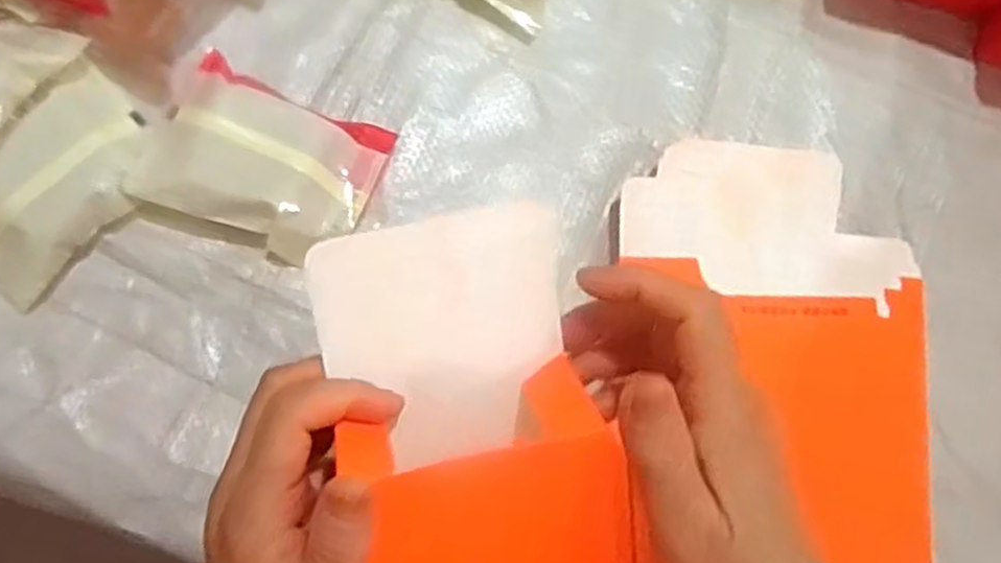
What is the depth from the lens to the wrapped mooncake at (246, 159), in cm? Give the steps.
Opposite edges: (151, 129), (358, 226)
Actual size across the view ≈ 12.8 cm
Size in pixels = √((358 - 151)² + (226 - 129)²) = 229 px
Focal length ≈ 820 px
Distance = focal length × actual size / size in pixels = 820 × 12.8 / 229 = 45.8 cm
